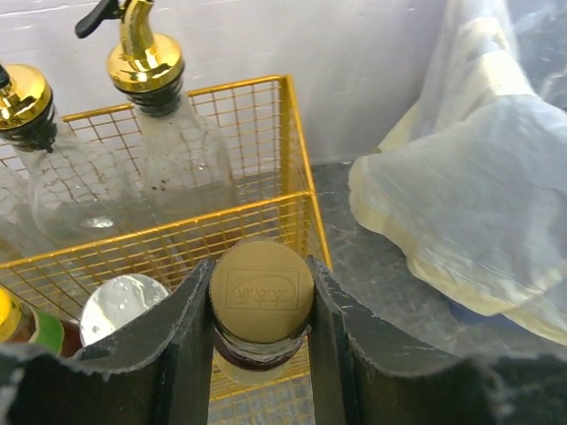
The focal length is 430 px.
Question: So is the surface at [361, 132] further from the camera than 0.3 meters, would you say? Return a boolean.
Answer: True

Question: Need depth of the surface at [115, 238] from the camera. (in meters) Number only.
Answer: 0.254

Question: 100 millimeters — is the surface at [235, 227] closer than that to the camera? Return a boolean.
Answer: False

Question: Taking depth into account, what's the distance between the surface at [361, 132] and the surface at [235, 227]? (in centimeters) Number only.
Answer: 27.2

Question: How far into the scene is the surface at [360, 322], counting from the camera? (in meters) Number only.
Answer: 0.091

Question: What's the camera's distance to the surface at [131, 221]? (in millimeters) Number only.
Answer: 259

